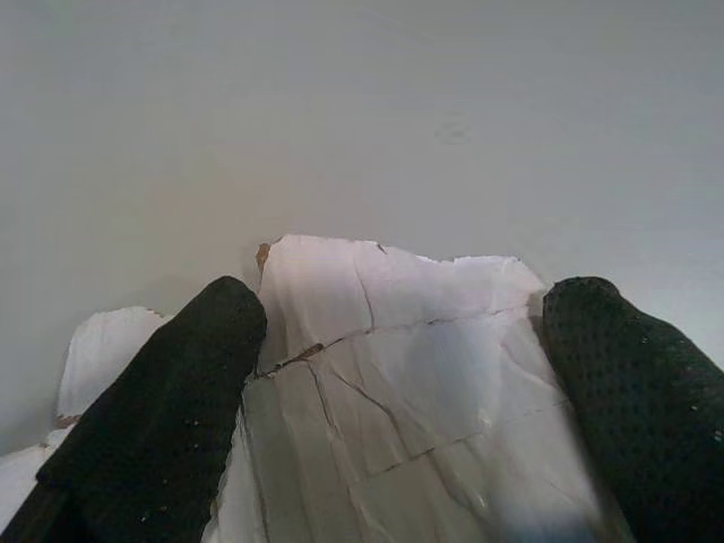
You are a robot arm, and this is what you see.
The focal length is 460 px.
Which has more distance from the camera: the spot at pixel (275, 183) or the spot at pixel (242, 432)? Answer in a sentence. The spot at pixel (275, 183) is more distant.
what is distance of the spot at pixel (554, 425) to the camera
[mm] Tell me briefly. Roughly 84 millimetres from the viewpoint.
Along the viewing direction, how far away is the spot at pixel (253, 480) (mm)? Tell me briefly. Roughly 82 millimetres.
